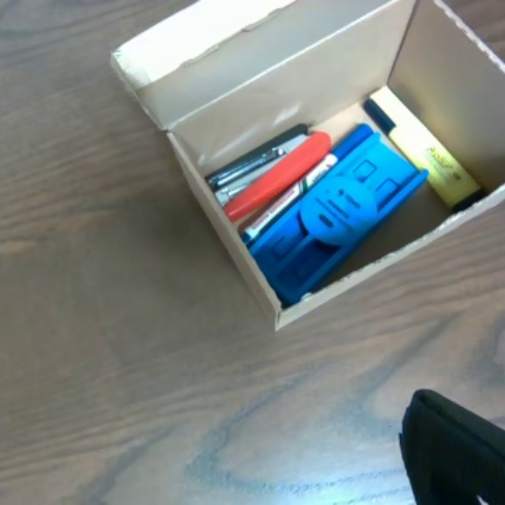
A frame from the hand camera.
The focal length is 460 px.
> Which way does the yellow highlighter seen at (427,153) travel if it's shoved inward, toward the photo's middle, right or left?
Left
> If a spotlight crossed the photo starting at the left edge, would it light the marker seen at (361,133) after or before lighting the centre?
After
